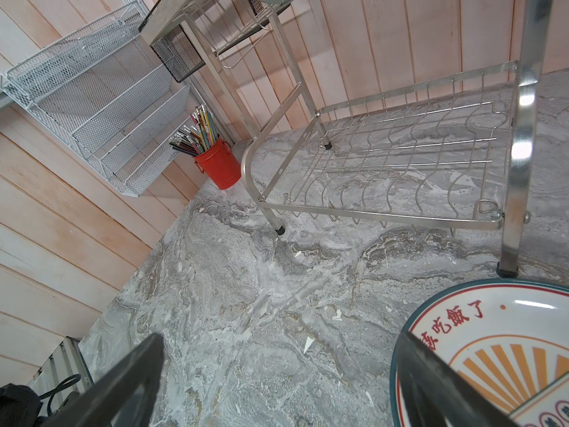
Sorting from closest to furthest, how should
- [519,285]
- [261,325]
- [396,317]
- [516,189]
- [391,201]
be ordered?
[516,189] → [519,285] → [396,317] → [261,325] → [391,201]

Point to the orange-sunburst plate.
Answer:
[527, 333]

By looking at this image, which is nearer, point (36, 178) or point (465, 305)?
point (465, 305)

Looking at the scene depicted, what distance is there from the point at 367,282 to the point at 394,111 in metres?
0.376

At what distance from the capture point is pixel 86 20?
1.911ft

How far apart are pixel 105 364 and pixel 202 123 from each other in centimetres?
53.2

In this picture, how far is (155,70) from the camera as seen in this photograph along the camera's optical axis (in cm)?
59.0

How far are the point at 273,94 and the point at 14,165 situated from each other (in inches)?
25.02

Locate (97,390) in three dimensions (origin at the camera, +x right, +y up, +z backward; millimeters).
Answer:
(-48, -43, -61)

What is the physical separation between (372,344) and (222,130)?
0.806m

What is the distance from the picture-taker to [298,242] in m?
0.412

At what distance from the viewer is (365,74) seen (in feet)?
1.756

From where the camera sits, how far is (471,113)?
404 millimetres

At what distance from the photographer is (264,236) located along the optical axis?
0.469m

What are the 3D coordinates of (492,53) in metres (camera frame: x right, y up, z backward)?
(0.356, 0.257, -0.413)

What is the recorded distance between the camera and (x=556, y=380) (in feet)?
0.637

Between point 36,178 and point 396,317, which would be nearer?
point 396,317

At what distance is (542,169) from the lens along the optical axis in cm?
29.5
